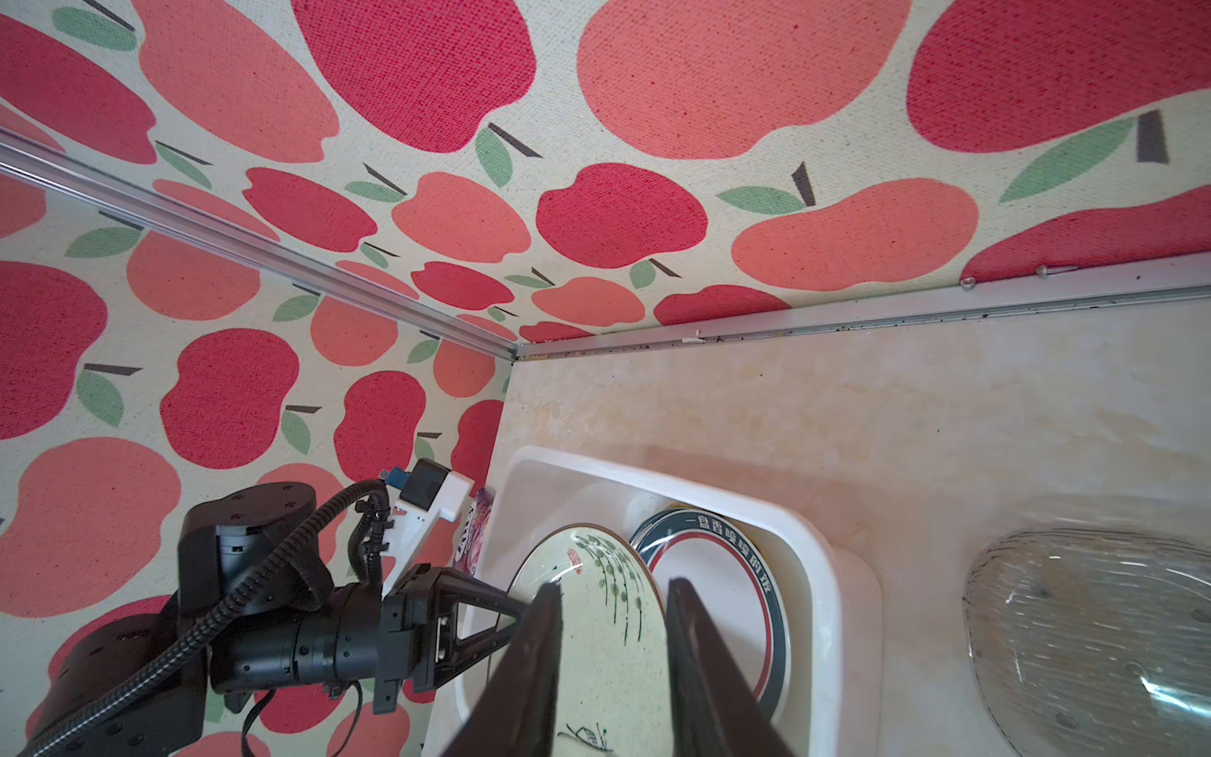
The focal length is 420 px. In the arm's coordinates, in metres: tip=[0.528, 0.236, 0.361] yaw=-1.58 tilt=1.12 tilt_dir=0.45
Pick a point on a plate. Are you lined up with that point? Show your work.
Plate: at (687, 542)
Going straight down, the gripper lands at: (847, 608)
Gap right in the picture ≈ -0.171 m
Gap up in the picture ≈ 0.050 m
Picture right, in the arm's axes = (cos(yaw), sin(yaw)) = (cos(-1.58), sin(-1.58)) = (-0.009, -1.000)
Picture up, in the arm's axes = (-sin(yaw), cos(yaw)) = (1.000, -0.009)
Move = gap right × picture right + gap up × picture up = -0.171 × (-0.009, -1.000) + 0.050 × (1.000, -0.009) = (0.052, 0.171) m
New position = tip + move = (0.528, 0.236) + (0.052, 0.171) = (0.580, 0.407) m
Length of the move = √(0.052² + 0.171²) = 0.179 m
Lined up (within 0.02 m)? 0.179 ≥ 0.02, so no
